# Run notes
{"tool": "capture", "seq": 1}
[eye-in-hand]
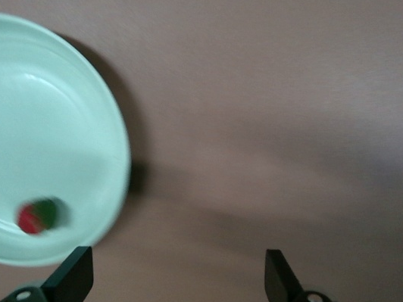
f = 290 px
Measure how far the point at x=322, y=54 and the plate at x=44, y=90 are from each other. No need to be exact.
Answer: Around 0.22m
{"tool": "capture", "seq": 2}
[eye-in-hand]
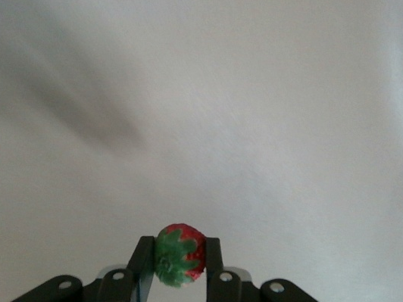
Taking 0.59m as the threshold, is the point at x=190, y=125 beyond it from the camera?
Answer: Nope
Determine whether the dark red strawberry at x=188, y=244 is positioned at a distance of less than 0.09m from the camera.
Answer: Nope
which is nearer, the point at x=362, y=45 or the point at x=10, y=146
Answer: The point at x=10, y=146
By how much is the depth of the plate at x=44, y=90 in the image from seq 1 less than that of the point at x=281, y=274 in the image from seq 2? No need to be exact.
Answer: 0.11m
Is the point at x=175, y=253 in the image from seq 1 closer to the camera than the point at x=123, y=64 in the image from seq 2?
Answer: Nope
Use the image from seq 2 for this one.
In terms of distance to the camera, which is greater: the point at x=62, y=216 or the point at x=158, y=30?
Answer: The point at x=62, y=216
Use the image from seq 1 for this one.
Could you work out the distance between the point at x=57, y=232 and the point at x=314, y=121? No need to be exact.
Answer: Around 0.23m
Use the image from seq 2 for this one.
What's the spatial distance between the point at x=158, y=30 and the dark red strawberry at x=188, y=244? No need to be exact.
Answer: Around 0.16m
